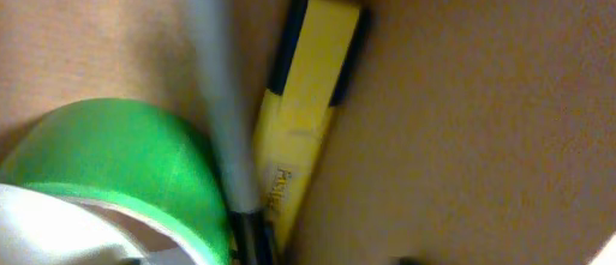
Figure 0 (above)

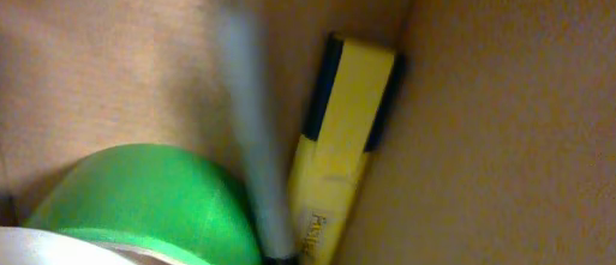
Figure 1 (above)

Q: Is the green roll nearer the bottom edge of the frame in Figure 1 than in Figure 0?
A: yes
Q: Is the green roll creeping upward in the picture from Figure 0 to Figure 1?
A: no
